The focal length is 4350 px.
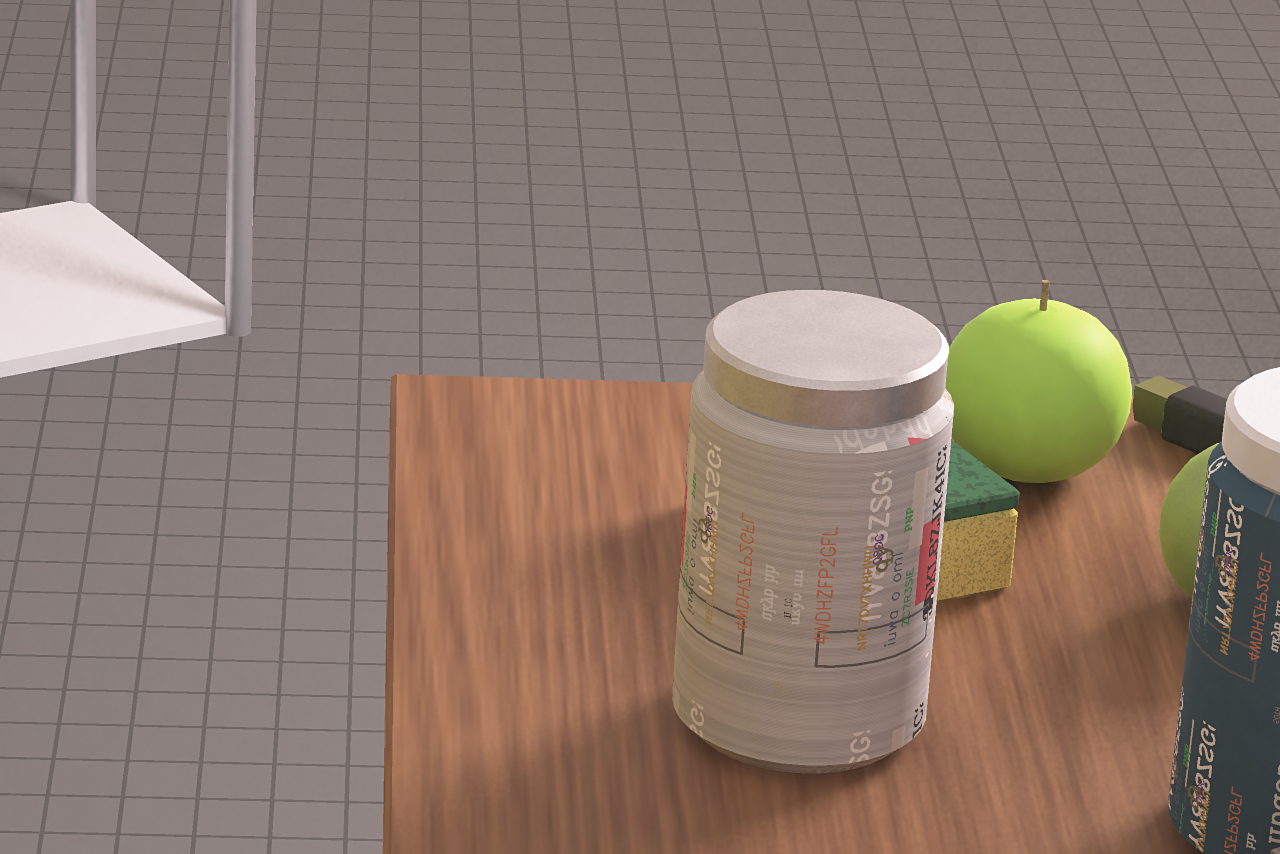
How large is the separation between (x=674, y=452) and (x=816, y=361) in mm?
243

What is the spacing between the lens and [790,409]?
3.985 feet

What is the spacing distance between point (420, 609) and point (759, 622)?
0.482 ft

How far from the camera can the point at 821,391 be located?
47.66 inches

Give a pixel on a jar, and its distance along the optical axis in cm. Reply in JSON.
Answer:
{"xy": [812, 530], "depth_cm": 122.5}

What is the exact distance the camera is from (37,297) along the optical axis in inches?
122.64

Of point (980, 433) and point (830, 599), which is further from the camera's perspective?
point (980, 433)

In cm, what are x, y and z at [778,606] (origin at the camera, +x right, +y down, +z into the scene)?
(3.9, 5.1, 123.7)

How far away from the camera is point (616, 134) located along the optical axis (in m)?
3.510

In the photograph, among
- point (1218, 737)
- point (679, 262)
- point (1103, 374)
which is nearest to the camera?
point (1218, 737)

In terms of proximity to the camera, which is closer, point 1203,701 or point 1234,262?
point 1203,701

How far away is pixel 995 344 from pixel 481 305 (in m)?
1.763

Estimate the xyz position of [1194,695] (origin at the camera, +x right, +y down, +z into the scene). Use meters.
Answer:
(0.155, 0.075, 1.215)

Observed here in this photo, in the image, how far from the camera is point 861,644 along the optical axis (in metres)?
1.243

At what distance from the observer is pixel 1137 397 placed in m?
1.495

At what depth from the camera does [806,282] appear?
3247mm

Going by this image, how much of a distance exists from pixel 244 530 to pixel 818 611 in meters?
1.609

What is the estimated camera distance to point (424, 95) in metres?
3.569
